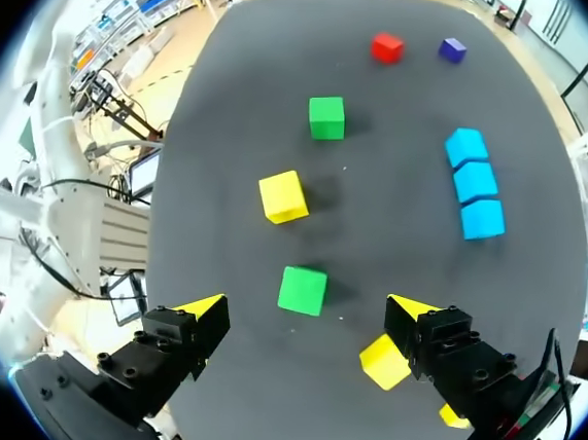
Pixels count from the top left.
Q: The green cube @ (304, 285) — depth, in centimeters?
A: 14.3cm.
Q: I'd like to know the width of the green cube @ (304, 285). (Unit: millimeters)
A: 30mm.
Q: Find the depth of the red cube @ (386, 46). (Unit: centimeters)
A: 18.9cm.
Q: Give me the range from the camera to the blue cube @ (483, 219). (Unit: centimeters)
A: 13.9cm.
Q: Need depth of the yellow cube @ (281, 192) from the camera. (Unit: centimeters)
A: 15.8cm.
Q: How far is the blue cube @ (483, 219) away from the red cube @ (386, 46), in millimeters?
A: 223mm.
